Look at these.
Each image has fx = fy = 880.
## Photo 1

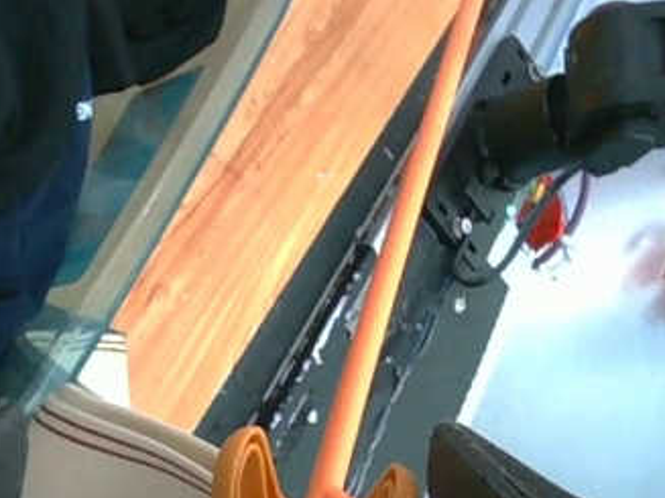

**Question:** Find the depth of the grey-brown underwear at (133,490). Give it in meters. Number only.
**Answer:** 0.19

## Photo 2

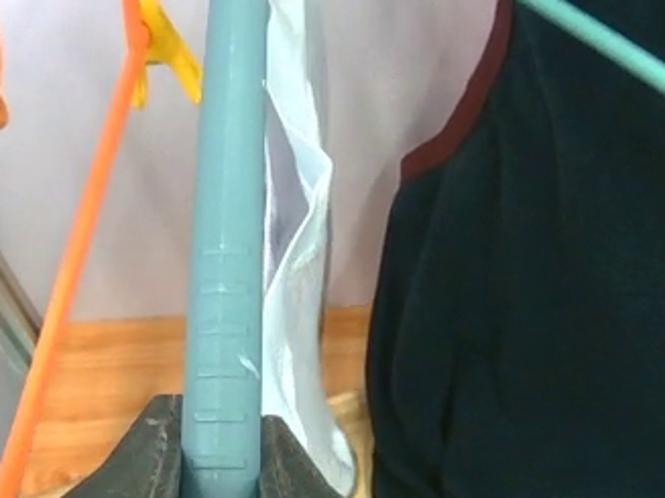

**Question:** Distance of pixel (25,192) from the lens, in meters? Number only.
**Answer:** 0.64

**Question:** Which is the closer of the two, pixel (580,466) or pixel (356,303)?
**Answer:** pixel (580,466)

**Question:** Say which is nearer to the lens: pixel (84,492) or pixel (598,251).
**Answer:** pixel (84,492)

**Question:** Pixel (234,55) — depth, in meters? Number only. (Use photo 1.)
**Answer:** 0.38

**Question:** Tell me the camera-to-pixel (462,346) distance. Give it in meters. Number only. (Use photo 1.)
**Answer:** 0.58

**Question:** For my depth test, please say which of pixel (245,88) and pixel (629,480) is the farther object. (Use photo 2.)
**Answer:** pixel (629,480)

